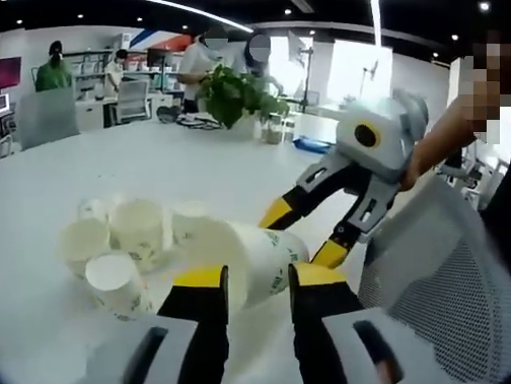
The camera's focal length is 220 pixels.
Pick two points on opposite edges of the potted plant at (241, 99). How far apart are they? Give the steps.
Real span ≈ 25.5 cm
Edges: (218, 121), (263, 79)
Span in pixels = √((263 − 218)² + (121 − 79)²) = 62 px
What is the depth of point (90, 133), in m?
0.817
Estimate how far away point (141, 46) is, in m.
4.459
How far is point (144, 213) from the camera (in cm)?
23.7
